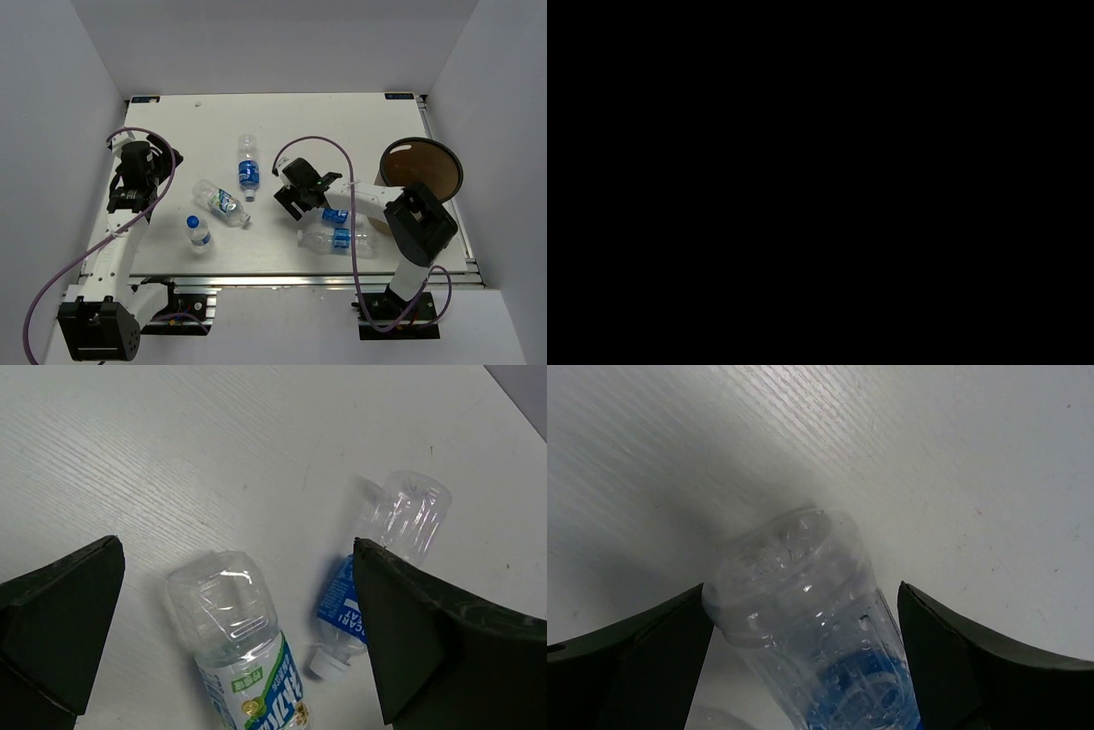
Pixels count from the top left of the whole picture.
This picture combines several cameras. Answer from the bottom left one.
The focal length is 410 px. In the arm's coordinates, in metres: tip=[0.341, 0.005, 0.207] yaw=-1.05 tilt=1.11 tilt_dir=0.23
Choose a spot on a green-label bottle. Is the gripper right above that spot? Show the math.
Green-label bottle: pixel (242, 665)
Spot straight below the gripper: (117, 554)
Error right in the picture ≈ 0.077 m
Error up in the picture ≈ -0.077 m
Picture right, in the arm's axes = (cos(yaw), sin(yaw)) = (cos(-1.05), sin(-1.05)) = (0.498, -0.867)
Picture up, in the arm's axes = (-sin(yaw), cos(yaw)) = (0.867, 0.498)
Move = error right × picture right + error up × picture up = 0.077 × (0.498, -0.867) + (-0.077) × (0.867, 0.498) = (-0.028, -0.105) m
New position = tip + move = (0.341, 0.005) + (-0.028, -0.105) = (0.313, -0.100) m
Length of the move = √((-0.028)² + (-0.105)²) = 0.109 m
Lined up (within 0.02 m)? 0.109 ≥ 0.02, so no
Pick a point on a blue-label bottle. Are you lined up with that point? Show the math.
Blue-label bottle: pixel (410, 514)
Spot straight below the gripper: (117, 554)
Error right in the picture ≈ 0.252 m
Error up in the picture ≈ 0.039 m
Picture right, in the arm's axes = (cos(yaw), sin(yaw)) = (cos(-1.05), sin(-1.05)) = (0.498, -0.867)
Picture up, in the arm's axes = (-sin(yaw), cos(yaw)) = (0.867, 0.498)
Move = error right × picture right + error up × picture up = 0.252 × (0.498, -0.867) + 0.039 × (0.867, 0.498) = (0.159, -0.199) m
New position = tip + move = (0.341, 0.005) + (0.159, -0.199) = (0.500, -0.194) m
Length of the move = √(0.159² + (-0.199)²) = 0.255 m
Lined up (within 0.02 m)? 0.255 ≥ 0.02, so no
